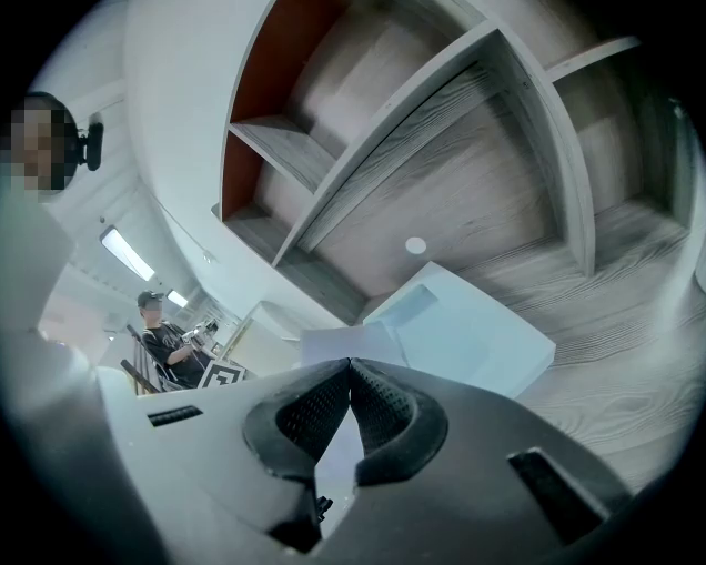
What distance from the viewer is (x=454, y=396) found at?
0.06 metres

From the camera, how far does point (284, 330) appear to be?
1.81 meters

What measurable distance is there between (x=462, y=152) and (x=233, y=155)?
42.5 centimetres

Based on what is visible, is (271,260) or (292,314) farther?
(292,314)

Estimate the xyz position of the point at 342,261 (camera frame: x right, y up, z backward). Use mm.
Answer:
(-34, 67, -530)

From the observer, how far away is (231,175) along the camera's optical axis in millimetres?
293

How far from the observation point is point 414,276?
402mm

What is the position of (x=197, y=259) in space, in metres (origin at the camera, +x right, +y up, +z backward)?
(-1.857, 0.268, -1.569)

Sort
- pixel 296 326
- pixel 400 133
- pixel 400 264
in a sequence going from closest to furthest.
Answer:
pixel 400 133 < pixel 400 264 < pixel 296 326

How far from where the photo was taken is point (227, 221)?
414mm

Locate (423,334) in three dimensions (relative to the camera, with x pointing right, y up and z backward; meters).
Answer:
(0.140, -0.104, -0.313)

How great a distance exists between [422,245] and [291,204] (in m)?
0.37

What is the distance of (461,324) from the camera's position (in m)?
0.25

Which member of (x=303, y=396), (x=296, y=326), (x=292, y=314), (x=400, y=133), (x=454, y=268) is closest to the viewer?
(x=303, y=396)

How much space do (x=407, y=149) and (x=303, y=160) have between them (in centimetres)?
17.8

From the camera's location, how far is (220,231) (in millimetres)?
776

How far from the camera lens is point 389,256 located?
441mm

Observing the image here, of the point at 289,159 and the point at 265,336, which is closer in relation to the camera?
the point at 289,159

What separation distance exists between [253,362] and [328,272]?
0.78 meters

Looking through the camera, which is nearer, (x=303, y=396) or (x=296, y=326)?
(x=303, y=396)

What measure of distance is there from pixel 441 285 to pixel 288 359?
1.05 metres

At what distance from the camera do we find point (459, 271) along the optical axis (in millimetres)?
371

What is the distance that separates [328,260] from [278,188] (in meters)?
0.27
